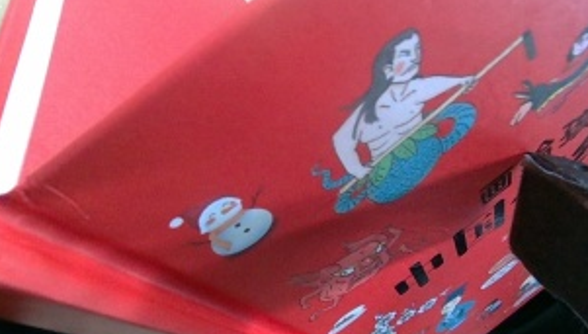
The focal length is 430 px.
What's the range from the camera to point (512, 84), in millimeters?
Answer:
Point (512, 84) sits about 78 mm away.
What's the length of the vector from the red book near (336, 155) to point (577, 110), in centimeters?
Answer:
About 6.1 cm.
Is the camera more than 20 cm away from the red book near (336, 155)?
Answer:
no
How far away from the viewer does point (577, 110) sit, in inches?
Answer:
3.7 in.
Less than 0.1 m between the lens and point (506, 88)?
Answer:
yes
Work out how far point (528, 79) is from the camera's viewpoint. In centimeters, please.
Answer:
It's roughly 7.9 cm from the lens.
